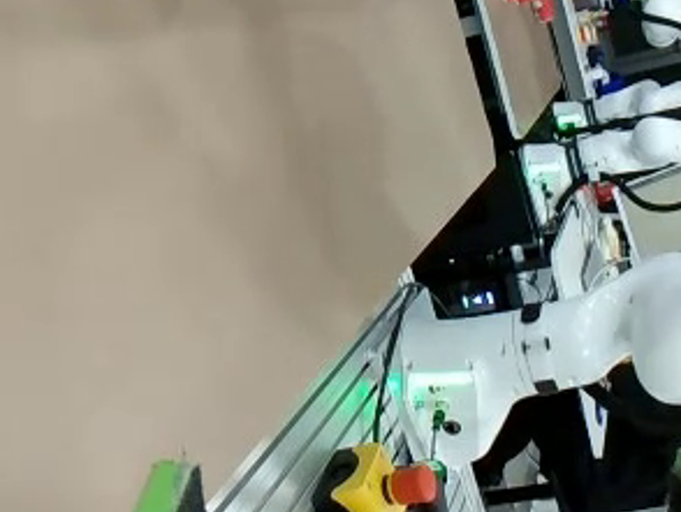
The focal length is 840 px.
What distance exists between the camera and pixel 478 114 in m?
1.088

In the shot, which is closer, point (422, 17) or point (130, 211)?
point (130, 211)

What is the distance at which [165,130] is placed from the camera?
42.2 centimetres

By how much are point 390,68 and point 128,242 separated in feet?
1.501

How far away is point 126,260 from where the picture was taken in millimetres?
373

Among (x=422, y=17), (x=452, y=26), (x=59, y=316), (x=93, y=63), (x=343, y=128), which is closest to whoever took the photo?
(x=59, y=316)

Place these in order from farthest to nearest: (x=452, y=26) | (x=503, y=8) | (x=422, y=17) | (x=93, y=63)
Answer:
(x=503, y=8), (x=452, y=26), (x=422, y=17), (x=93, y=63)

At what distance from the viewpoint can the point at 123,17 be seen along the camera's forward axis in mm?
403

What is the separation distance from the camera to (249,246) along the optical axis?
1.562ft

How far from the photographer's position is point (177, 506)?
13.0cm

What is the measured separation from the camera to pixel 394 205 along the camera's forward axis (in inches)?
28.29

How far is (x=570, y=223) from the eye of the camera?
7.953 feet

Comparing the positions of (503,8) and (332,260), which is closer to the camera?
(332,260)

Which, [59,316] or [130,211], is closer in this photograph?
[59,316]

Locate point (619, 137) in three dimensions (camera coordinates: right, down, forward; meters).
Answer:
(0.710, -0.303, 2.049)

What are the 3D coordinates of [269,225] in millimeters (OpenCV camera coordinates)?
(-43, -18, 504)

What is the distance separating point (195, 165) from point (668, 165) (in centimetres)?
173.5

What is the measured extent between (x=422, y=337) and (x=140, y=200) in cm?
69.1

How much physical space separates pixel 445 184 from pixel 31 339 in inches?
24.45

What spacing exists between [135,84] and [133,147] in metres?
0.034

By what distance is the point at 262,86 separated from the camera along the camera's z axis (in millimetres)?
533

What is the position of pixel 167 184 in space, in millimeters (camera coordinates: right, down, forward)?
(-87, -36, 415)

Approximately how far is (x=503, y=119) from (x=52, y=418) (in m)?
1.788
